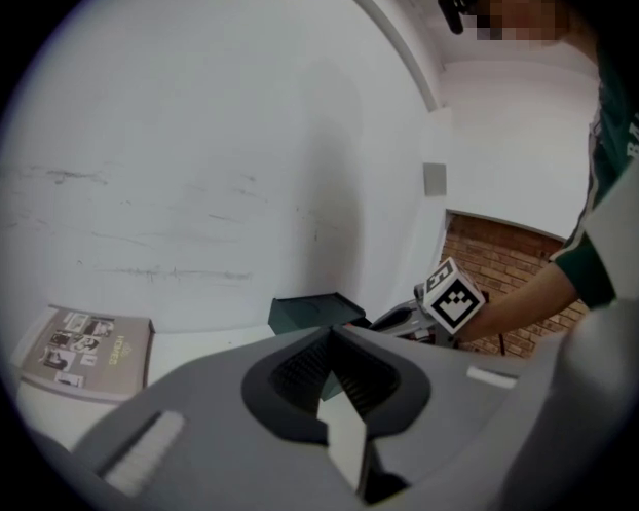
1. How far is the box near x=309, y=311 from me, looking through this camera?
39.0 centimetres.
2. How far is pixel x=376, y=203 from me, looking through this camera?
56.0 centimetres.
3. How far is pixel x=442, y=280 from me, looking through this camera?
17.6 centimetres.
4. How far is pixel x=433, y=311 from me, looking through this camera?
16.7 centimetres.
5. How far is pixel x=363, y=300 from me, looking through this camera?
70.1 centimetres.
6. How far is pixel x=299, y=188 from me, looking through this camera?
34.8 centimetres.
